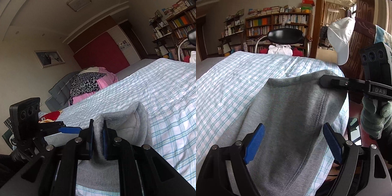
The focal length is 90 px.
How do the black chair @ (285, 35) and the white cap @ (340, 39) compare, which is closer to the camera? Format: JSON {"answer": "white cap"}
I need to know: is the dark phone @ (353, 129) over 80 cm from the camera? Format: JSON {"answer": false}
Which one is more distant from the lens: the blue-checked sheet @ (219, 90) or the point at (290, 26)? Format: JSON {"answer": "point at (290, 26)"}
